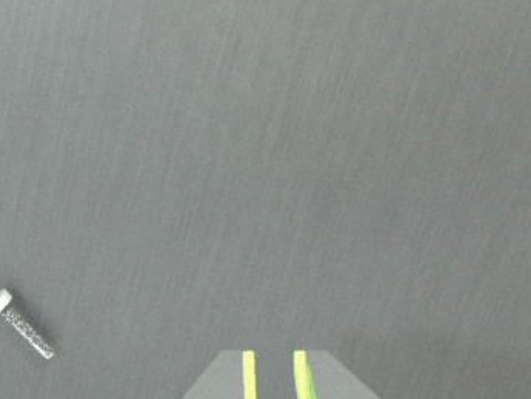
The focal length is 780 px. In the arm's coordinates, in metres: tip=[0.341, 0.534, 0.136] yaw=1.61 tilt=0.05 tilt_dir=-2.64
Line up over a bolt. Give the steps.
Bolt: at (17, 321)
Where the gripper would land: (267, 264)
Gap right in the image ≈ -0.067 m
Gap up in the image ≈ -0.014 m
Image right, in the arm's axes = (cos(yaw), sin(yaw)) = (cos(1.61), sin(1.61)) = (-0.039, 0.999)
Image up, in the arm's axes = (-sin(yaw), cos(yaw)) = (-0.999, -0.039)
Move = gap right × image right + gap up × image up = -0.067 × (-0.039, 0.999) + (-0.014) × (-0.999, -0.039) = (0.017, -0.066) m
Target = tip + move = (0.341, 0.534) + (0.017, -0.066) = (0.358, 0.468) m
Distance to move = √(0.017² + (-0.066)²) = 0.068 m
Lined up already (within 0.02 m)? 0.068 ≥ 0.02, so no
